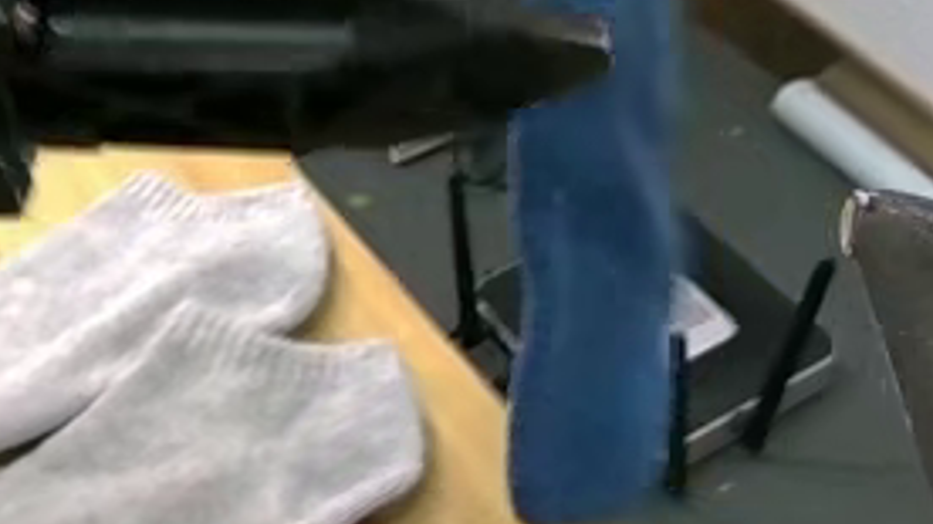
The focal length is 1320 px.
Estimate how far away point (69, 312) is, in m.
0.417
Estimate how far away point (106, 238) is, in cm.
43.7
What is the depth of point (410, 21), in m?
0.174
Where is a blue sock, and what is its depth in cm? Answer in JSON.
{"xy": [566, 420], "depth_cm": 32.0}
